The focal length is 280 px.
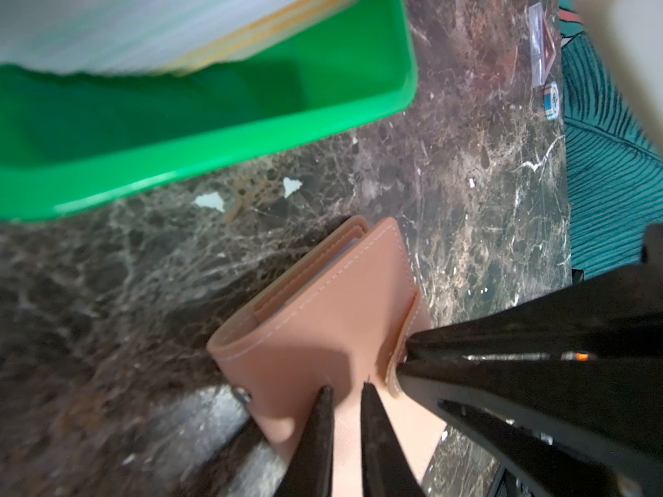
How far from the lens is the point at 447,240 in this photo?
0.568 ft

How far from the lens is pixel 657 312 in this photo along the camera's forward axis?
0.208ft

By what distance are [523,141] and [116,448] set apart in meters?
0.342

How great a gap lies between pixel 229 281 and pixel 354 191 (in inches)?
2.44

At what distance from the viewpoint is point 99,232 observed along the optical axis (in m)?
0.069

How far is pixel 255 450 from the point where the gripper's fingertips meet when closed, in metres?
0.032

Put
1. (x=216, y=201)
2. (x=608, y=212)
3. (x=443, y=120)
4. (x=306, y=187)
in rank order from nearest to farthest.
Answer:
(x=216, y=201)
(x=306, y=187)
(x=443, y=120)
(x=608, y=212)

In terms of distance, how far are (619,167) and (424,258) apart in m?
0.475

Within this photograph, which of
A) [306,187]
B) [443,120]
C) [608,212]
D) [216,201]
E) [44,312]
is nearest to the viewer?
[44,312]

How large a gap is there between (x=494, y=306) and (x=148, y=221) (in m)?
0.244

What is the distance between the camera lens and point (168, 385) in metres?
0.079

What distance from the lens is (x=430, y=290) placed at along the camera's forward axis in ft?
0.532

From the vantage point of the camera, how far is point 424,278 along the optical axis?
158mm

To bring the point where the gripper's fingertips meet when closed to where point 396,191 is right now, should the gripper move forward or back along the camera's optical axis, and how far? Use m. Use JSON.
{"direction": "forward", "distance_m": 0.043}

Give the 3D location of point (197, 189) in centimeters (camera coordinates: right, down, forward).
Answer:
(-3.8, -1.6, 8.1)

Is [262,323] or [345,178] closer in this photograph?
[262,323]

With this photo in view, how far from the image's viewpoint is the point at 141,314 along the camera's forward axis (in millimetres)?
75

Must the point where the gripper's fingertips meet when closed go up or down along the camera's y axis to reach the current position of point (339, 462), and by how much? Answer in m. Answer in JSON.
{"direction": "down", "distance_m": 0.023}

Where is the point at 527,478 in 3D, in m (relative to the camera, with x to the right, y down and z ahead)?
(0.062, 0.068, 0.087)

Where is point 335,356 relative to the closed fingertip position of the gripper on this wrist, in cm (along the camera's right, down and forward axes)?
(-0.2, -1.4, 0.0)

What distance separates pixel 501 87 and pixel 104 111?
0.269m

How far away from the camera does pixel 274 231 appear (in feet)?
0.319

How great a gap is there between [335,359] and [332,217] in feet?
0.165

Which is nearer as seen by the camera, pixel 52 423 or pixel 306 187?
pixel 52 423

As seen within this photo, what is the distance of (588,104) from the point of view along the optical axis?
0.407 meters

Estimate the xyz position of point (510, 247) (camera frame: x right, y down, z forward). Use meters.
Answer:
(0.164, -0.001, 0.247)

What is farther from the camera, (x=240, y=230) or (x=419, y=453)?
(x=419, y=453)
